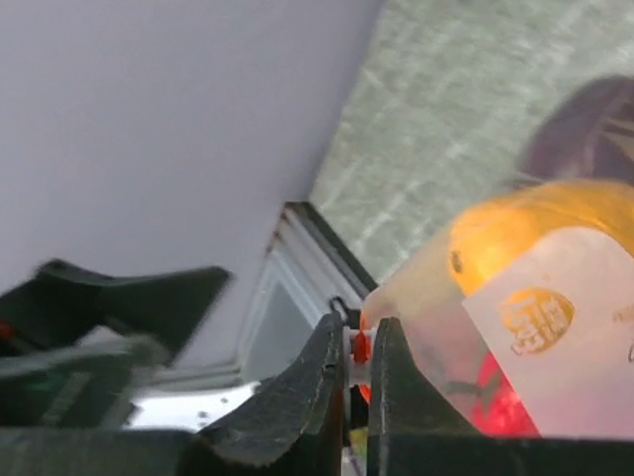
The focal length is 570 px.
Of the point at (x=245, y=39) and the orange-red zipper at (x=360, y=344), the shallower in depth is the orange-red zipper at (x=360, y=344).
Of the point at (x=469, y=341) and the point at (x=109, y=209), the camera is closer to the point at (x=469, y=341).
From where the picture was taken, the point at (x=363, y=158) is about 65.1 cm away.
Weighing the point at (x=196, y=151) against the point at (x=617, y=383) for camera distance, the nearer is the point at (x=617, y=383).
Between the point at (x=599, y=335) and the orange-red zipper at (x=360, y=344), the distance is 7.0 cm.
